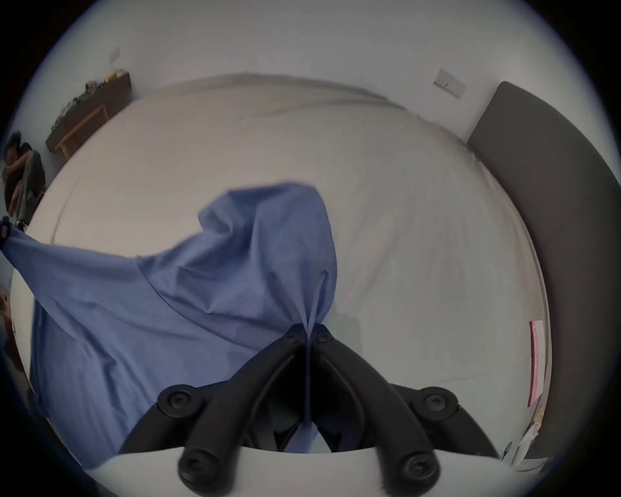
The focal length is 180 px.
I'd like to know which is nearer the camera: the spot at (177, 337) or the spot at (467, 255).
spot at (177, 337)
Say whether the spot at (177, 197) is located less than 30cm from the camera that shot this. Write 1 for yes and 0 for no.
1
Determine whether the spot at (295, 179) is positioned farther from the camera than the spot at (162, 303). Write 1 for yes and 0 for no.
1
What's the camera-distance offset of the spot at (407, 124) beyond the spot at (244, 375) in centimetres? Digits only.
44.1
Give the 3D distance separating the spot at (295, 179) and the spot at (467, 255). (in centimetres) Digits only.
30.8
